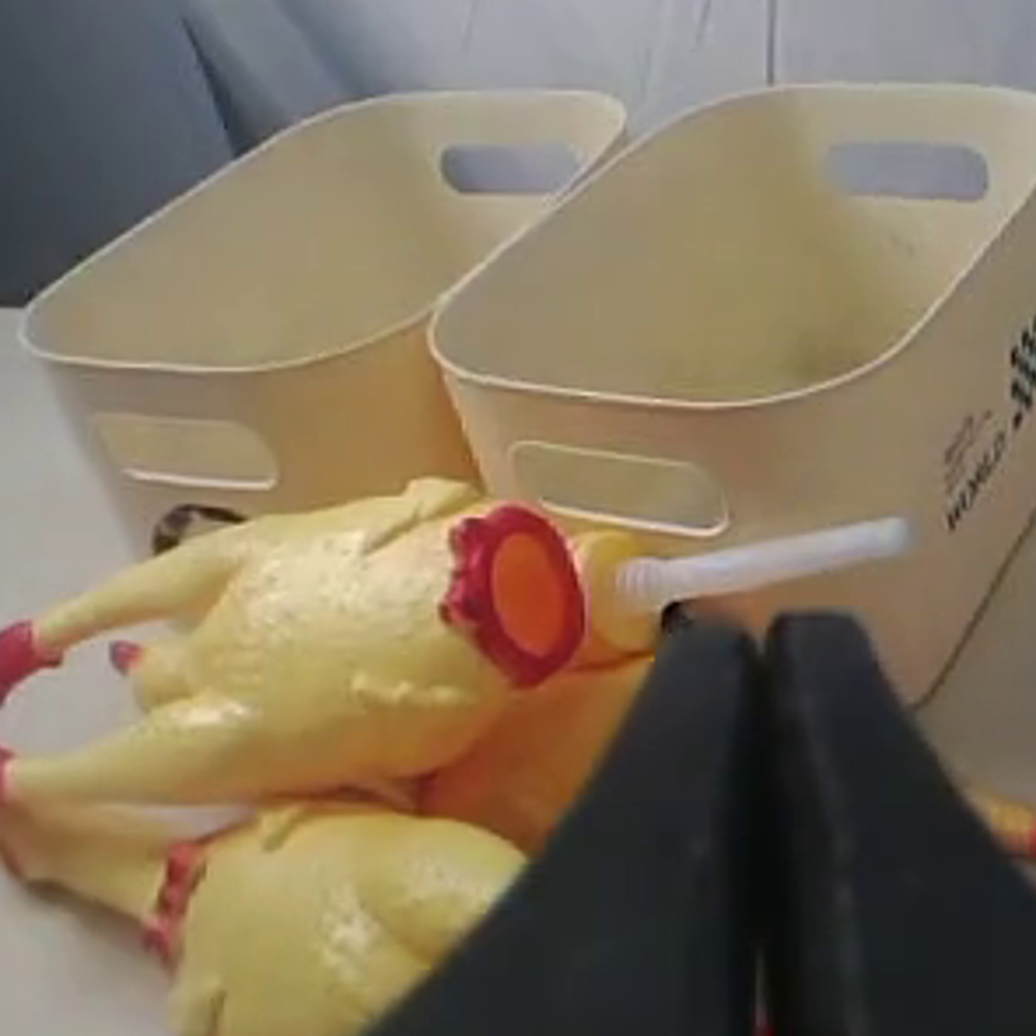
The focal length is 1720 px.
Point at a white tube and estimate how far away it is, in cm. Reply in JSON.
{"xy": [652, 582], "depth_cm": 52.2}
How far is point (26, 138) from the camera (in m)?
1.35
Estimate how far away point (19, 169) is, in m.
1.38
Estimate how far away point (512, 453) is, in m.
0.55
